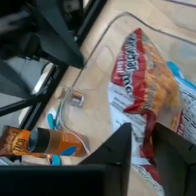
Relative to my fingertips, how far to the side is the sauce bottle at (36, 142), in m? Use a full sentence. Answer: The sideways correction needed to align the end effector with the sauce bottle at (36, 142) is 0.158 meters to the left.
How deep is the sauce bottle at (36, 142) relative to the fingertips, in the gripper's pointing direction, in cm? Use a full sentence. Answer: The along-axis distance from the fingertips to the sauce bottle at (36, 142) works out to 15.6 centimeters.
